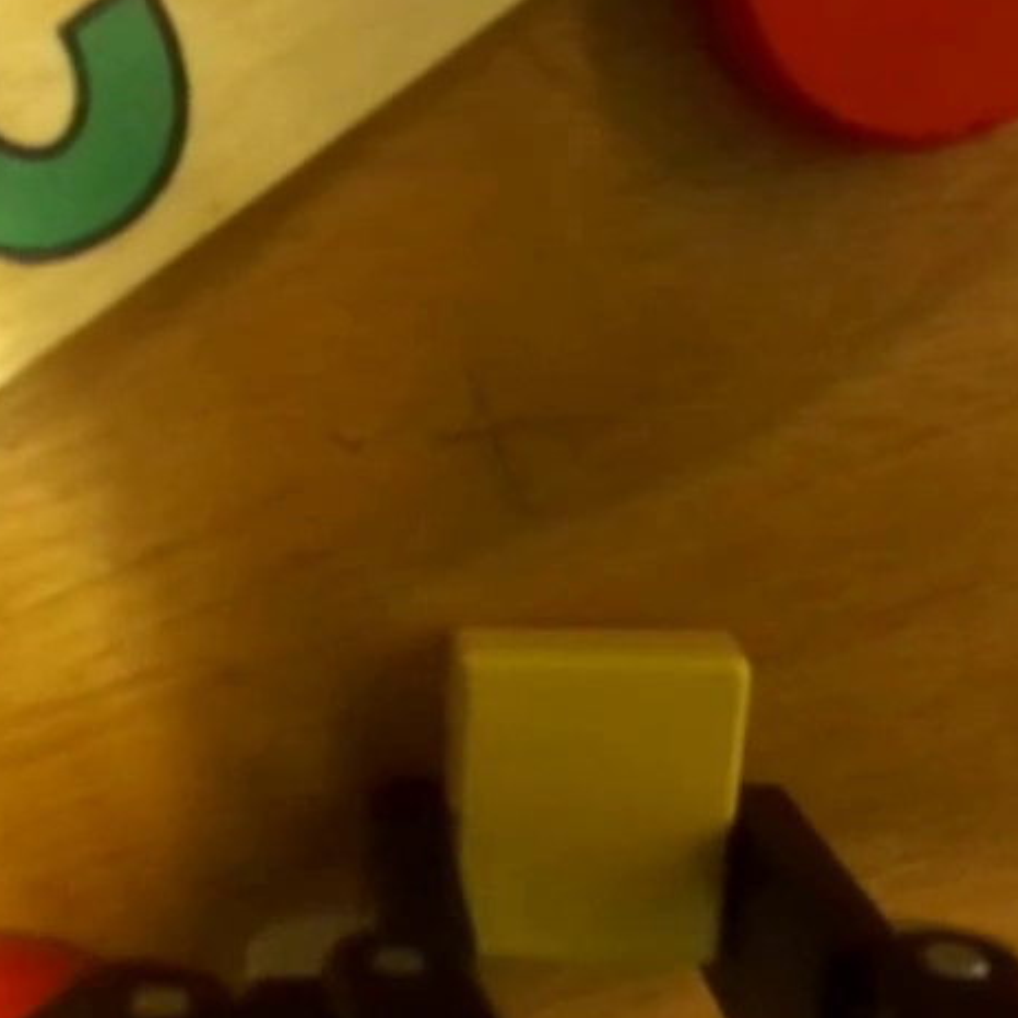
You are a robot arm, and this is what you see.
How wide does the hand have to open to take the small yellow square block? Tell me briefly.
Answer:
Best guess: 2.8cm.
